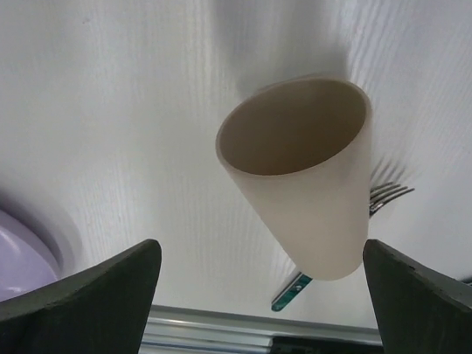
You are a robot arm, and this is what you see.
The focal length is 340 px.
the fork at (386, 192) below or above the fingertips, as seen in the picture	above
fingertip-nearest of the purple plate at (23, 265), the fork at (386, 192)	fork
